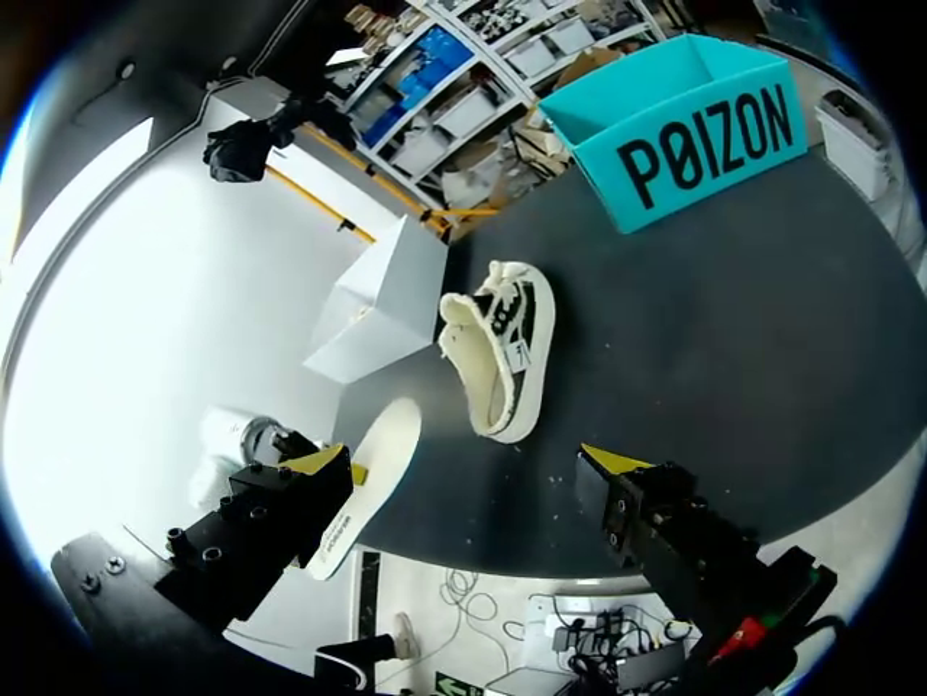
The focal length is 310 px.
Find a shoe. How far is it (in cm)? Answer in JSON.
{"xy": [500, 341], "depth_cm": 33.9}
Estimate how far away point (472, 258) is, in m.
0.638
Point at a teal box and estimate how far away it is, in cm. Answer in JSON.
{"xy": [681, 131], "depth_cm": 22.4}
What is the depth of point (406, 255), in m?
0.617
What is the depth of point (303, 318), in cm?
160.8
